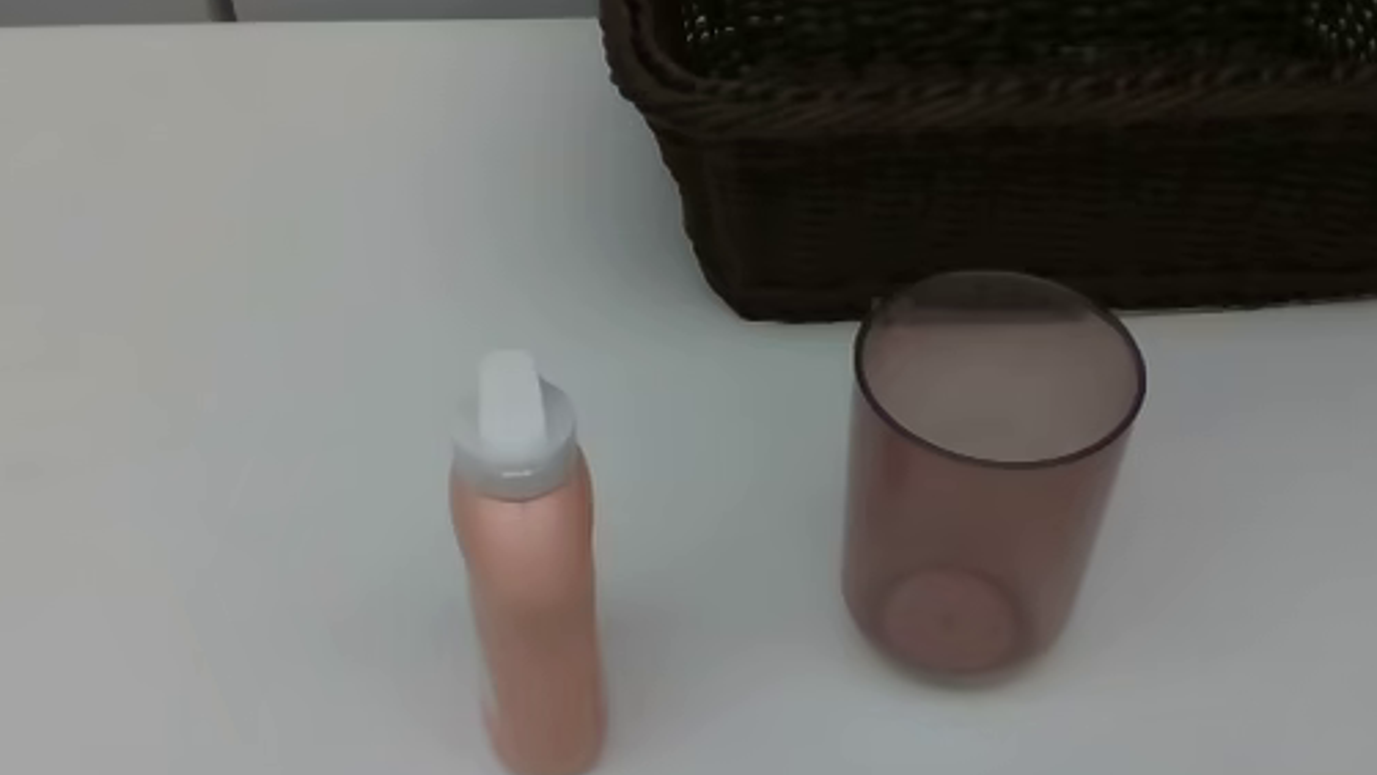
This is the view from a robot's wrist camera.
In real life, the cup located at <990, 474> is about 0.109 m long.
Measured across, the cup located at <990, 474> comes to 0.065 m.
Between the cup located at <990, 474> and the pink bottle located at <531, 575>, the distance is 0.107 m.
